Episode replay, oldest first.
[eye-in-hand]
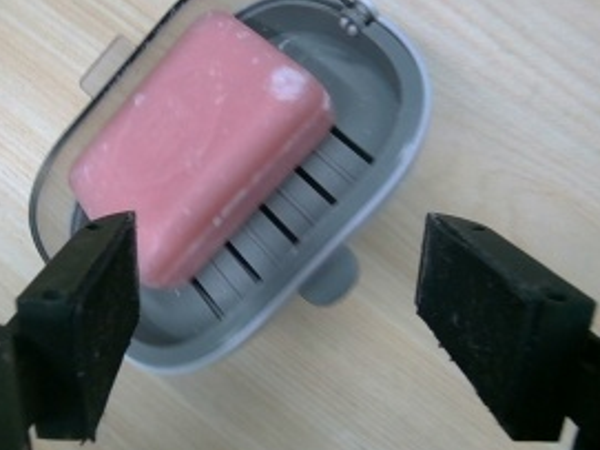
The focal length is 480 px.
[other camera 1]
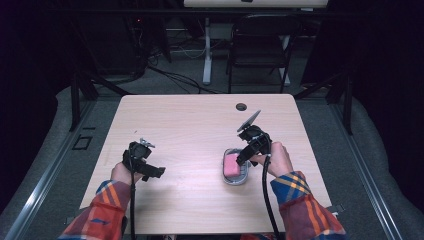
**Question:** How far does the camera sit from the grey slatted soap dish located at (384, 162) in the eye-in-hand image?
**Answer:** Measured from the camera, the grey slatted soap dish located at (384, 162) in the eye-in-hand image is 150 millimetres away.

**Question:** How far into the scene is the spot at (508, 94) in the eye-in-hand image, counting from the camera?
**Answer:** The spot at (508, 94) in the eye-in-hand image has a depth from the camera of 194 millimetres.

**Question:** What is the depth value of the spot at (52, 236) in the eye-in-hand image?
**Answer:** The distance between the lens and the spot at (52, 236) in the eye-in-hand image is 192 millimetres.

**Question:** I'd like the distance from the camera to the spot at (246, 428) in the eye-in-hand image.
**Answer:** The distance between the lens and the spot at (246, 428) in the eye-in-hand image is 204 millimetres.

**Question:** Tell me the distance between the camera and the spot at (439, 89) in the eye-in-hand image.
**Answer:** The photo places the spot at (439, 89) in the eye-in-hand image at a depth of 193 millimetres.

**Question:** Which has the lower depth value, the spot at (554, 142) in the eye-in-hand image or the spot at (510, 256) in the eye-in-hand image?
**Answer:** Of the spot at (510, 256) in the eye-in-hand image and the spot at (554, 142) in the eye-in-hand image, the one nearer the lens is the spot at (510, 256) in the eye-in-hand image.

